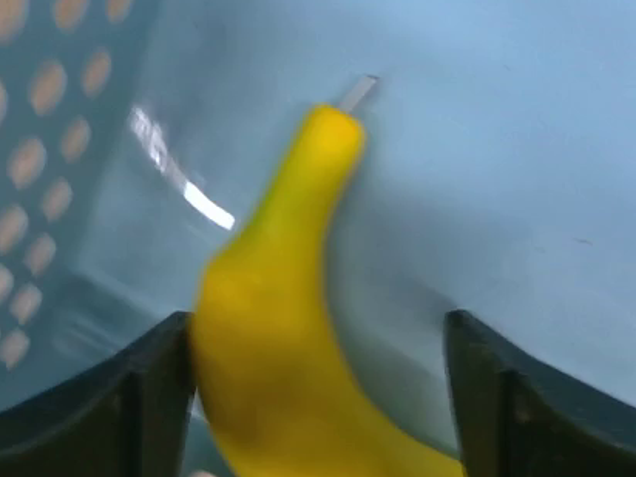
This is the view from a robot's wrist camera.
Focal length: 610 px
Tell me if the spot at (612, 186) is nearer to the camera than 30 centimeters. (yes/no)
yes
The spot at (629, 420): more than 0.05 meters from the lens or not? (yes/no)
yes
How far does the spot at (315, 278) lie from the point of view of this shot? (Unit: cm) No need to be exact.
around 13 centimeters
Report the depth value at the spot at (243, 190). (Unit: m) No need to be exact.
around 0.14 meters
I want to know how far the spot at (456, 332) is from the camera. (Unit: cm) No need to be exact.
around 13 centimeters
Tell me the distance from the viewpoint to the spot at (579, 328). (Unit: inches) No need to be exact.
around 6 inches
